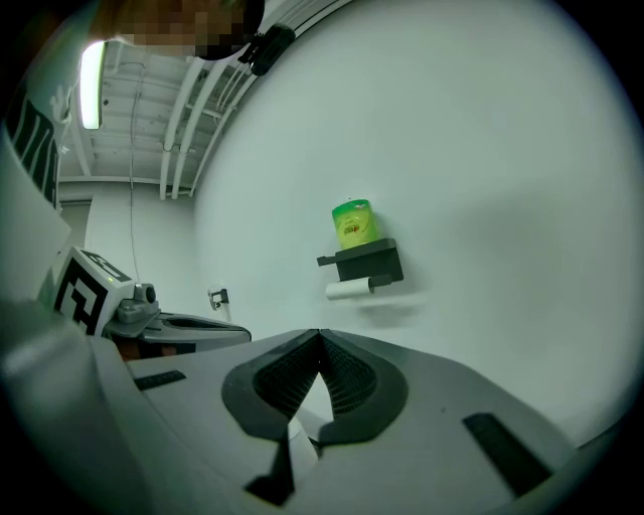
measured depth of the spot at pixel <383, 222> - 13.5 inches.
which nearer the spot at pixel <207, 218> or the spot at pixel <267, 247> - The spot at pixel <267, 247>.
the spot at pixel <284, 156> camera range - 21.8 inches.
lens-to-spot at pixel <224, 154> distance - 39.9 inches.
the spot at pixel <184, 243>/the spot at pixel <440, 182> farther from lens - The spot at pixel <184, 243>.
